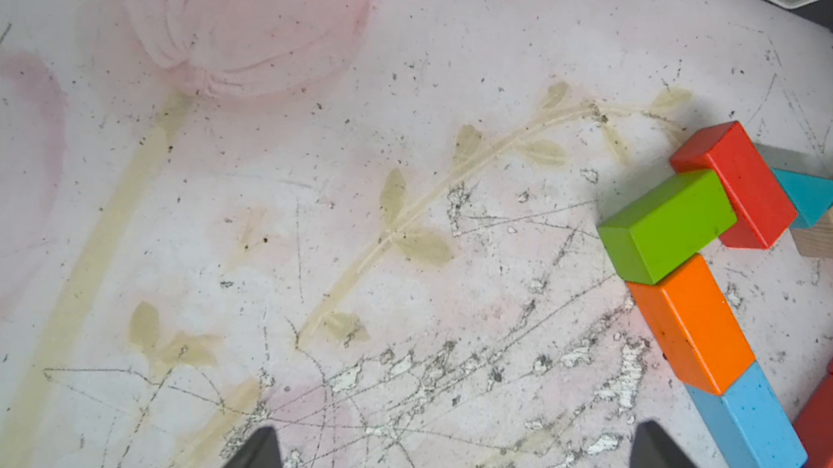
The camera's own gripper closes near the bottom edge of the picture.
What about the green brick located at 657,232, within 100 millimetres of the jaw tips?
no
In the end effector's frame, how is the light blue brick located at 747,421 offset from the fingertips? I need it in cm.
right 14.4 centimetres / down 13.2 centimetres / forward 11.0 centimetres
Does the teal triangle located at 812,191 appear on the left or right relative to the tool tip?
right
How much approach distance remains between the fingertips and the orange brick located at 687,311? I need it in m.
0.130 metres
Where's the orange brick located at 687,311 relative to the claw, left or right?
right
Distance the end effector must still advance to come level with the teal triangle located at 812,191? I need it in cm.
18.2 centimetres
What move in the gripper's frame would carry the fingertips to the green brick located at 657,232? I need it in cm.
right 9.7 centimetres / down 5.1 centimetres / forward 14.6 centimetres
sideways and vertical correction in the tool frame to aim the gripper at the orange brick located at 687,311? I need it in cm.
right 11.2 centimetres / down 8.3 centimetres
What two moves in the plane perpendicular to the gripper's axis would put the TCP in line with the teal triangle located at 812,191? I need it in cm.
right 19.5 centimetres / down 5.0 centimetres
